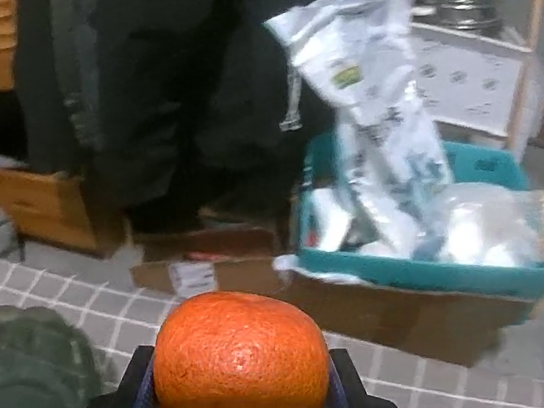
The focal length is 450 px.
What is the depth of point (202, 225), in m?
0.912
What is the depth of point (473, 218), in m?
0.523
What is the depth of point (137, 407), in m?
0.090
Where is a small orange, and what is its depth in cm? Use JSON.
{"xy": [241, 364], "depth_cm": 9.7}
